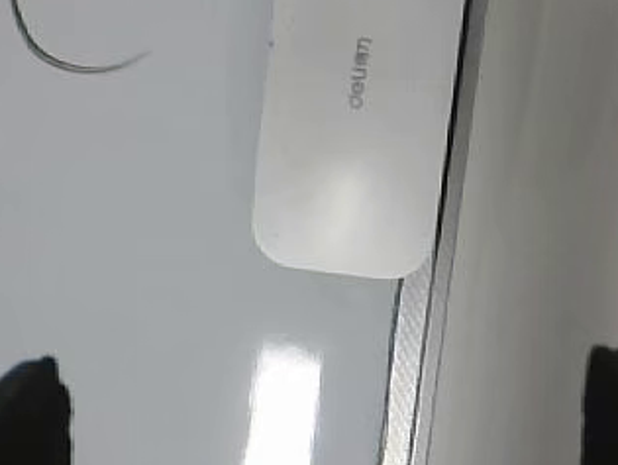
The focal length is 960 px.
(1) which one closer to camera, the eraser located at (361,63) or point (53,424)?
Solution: Point (53,424) is the nearer one.
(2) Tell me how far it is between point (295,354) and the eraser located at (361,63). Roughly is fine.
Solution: 0.11 m or so.
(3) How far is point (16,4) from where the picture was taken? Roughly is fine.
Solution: Point (16,4) sits about 0.36 m away.
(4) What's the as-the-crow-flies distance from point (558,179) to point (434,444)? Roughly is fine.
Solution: About 0.11 m, straight-line.
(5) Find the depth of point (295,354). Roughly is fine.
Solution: Maybe 0.35 m.
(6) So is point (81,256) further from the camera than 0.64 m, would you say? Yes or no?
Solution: no
